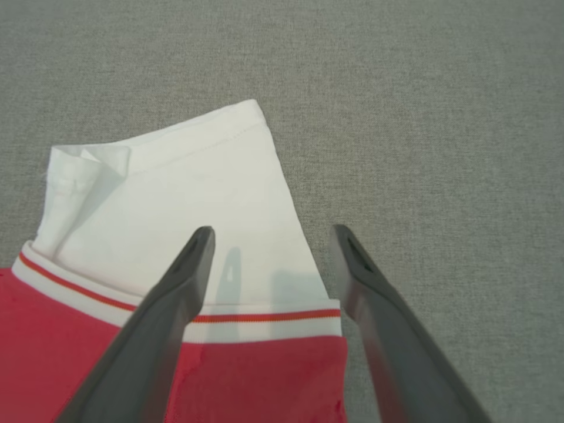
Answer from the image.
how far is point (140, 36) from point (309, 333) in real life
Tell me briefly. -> Approximately 217 mm.
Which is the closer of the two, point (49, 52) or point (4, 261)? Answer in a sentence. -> Point (4, 261) is closer.
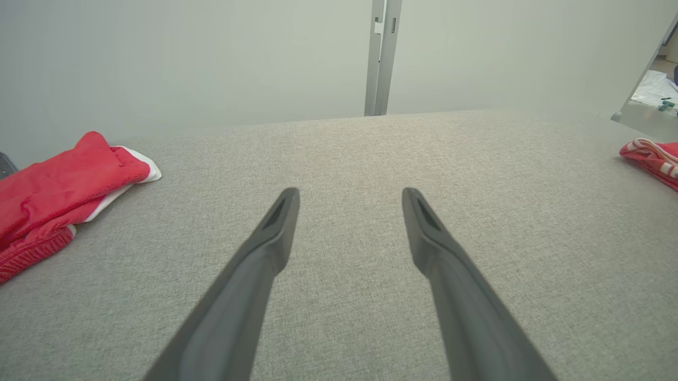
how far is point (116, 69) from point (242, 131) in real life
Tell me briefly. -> Approximately 437 mm.
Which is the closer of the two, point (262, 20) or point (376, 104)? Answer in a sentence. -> Point (262, 20) is closer.
